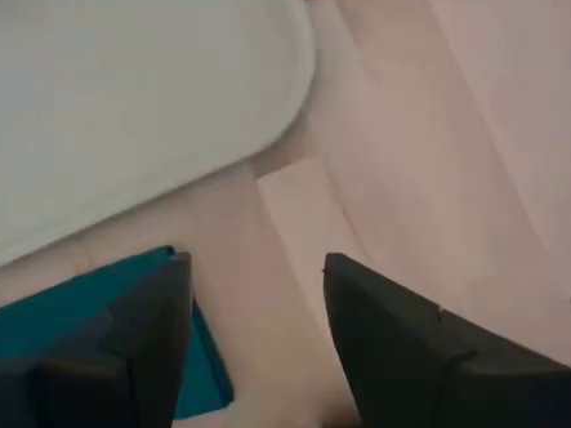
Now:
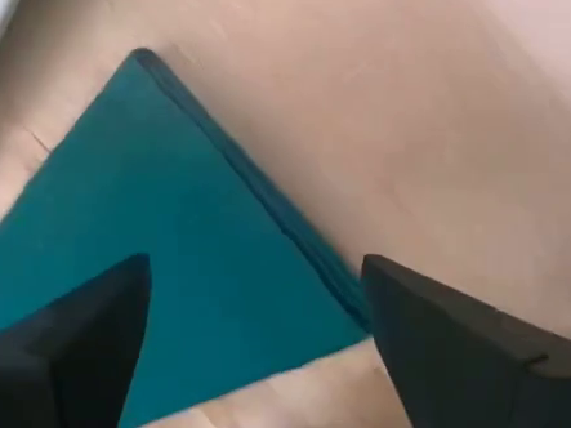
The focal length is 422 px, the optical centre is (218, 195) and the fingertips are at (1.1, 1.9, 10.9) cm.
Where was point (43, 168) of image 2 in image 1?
[85, 274]
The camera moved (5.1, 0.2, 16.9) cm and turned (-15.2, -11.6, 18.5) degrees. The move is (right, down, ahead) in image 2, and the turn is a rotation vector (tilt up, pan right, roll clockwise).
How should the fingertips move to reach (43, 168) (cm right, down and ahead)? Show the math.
Match in image 1: (85, 274)
Lens distortion: small
Without the rotation = (85, 274) rotated by (15.2, 11.6, -18.5) degrees = (188, 184)
Disparity in x = 188 − 43 = 145 px
Pixels from centre = 188 − 218 = -30 px
Depth = (focal length × move right − pixels from centre × move ahead) ÷ disparity = (422 × 5.1 − (-30) × 16.9) ÷ 145 = (2152.2 − (-507)) ÷ 145 = 2659.2 ÷ 145 = 18.3 cm
Right of the camera = (x − centre x) × depth ÷ focal length = (43 − 218) × 18.3 ÷ 422 = -7.6 cm
Down from the camera = (y − centre y) × depth ÷ focal length = (168 − 195) × 18.3 ÷ 422 = -1.2 cm
Offset = (right, down, depth) − fingertips = (-7.6, -1.2, 18.3) − (1.1, 1.9, 10.9) = (-8.7, -3.1, 7.4) cm
Between the fingers? no
